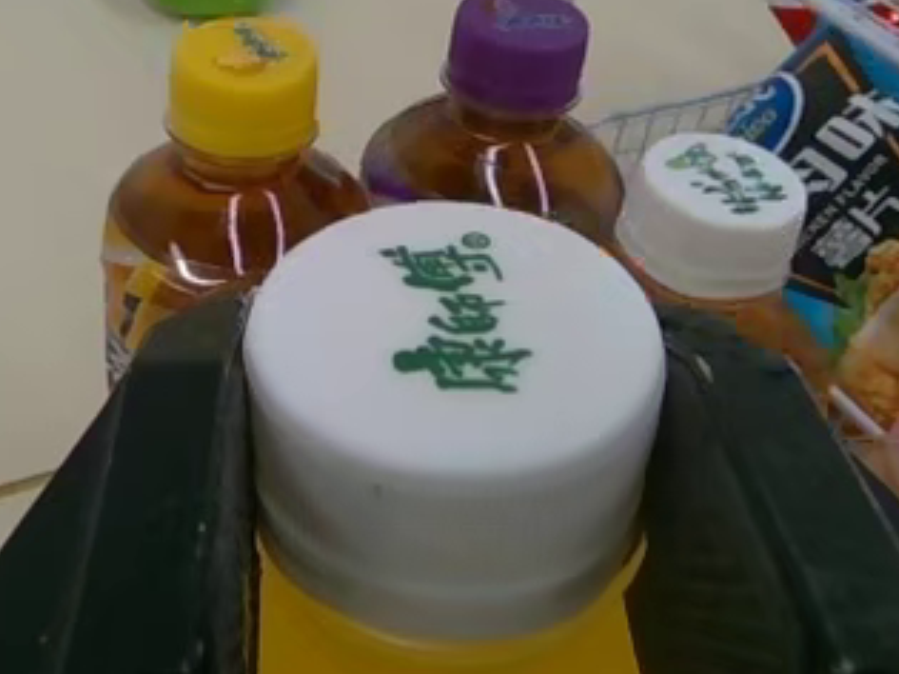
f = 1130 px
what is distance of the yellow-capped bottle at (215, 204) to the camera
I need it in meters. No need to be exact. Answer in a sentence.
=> The yellow-capped bottle at (215, 204) lies at roughly 0.23 m from the camera.
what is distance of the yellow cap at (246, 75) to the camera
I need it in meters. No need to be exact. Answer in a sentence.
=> The yellow cap at (246, 75) lies at roughly 0.22 m from the camera.
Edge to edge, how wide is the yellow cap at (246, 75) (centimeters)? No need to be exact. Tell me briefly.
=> For the yellow cap at (246, 75), the width is 3 cm.
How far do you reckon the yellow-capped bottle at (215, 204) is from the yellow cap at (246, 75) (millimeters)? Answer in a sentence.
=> In the real scene, the yellow-capped bottle at (215, 204) and the yellow cap at (246, 75) are separated by 28 mm, point to point.
